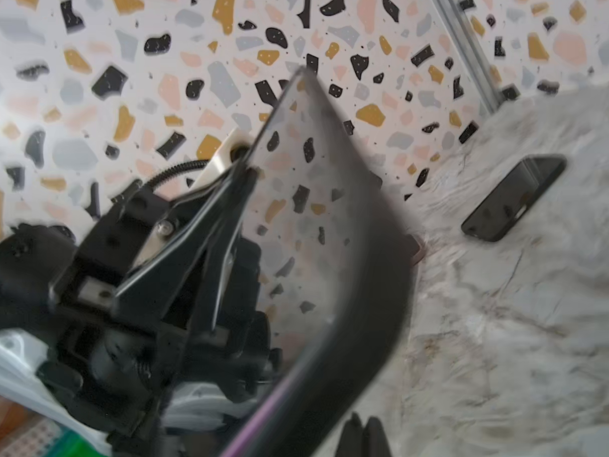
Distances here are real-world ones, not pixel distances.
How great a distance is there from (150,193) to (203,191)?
4.8cm

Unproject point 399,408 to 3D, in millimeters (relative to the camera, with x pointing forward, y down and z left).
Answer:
(329, 172, -97)

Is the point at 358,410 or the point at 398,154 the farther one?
the point at 398,154

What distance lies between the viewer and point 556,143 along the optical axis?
448 mm

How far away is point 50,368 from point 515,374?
36.2 centimetres

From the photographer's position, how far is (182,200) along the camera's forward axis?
194 mm

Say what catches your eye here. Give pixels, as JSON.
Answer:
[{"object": "dark phone case", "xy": [372, 279]}]

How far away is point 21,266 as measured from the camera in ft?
0.762

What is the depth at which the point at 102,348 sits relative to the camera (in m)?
0.232

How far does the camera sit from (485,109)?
724 millimetres

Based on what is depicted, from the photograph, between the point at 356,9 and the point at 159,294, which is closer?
the point at 159,294

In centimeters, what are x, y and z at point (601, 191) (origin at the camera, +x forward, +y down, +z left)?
(33.1, -4.0, -33.3)

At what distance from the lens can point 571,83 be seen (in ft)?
1.774

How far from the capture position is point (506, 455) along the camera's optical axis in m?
0.228

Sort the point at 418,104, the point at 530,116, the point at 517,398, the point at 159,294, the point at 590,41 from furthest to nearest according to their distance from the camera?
the point at 418,104 > the point at 530,116 > the point at 590,41 > the point at 517,398 > the point at 159,294

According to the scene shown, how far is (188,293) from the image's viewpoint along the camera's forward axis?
0.568 ft

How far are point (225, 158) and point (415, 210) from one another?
452 mm

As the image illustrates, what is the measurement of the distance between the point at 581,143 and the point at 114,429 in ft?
1.951
